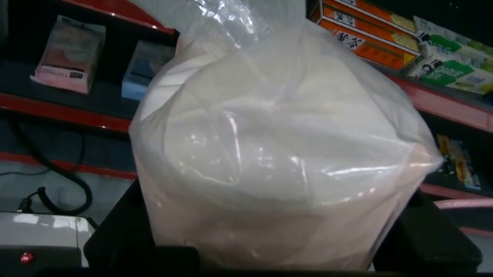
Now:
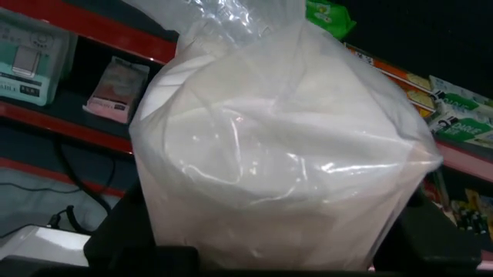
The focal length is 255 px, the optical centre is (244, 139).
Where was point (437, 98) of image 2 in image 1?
[421, 40]
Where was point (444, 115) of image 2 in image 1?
[429, 59]
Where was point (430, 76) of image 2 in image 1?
[414, 17]
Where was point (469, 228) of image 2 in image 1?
[440, 170]
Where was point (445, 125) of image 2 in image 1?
[429, 69]
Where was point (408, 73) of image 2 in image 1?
[392, 14]
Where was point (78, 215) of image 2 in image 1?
[52, 195]
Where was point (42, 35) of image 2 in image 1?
out of view
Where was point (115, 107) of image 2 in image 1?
[70, 75]
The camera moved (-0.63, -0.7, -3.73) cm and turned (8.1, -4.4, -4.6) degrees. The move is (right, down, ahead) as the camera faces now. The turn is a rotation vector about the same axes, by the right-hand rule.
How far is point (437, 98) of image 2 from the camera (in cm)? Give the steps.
Match in image 1: (421, 40)
Lens distortion: small
Without the rotation = (421, 40) rotated by (-8.1, 4.4, 4.6) degrees = (450, 90)
Parallax in x = 450 - 437 = 13 px
Pixels from centre = 450 - 244 = 206 px
Depth = (focal length · move right - pixels from centre · move ahead) / parallax = (255 · (-0.63) - 206 · (-3.73)) / 13 = (-160.65 - (-768.38)) / 13 = 607.73 / 13 = 46.7 cm
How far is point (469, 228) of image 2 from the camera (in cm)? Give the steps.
Match in image 1: (440, 170)
Lens distortion: small
Without the rotation = (440, 170) rotated by (-8.1, 4.4, 4.6) degrees = (476, 229)
Parallax in x = 476 - 469 = 7 px, too small to triangulate
Estimated depth ≈ 98.7 cm
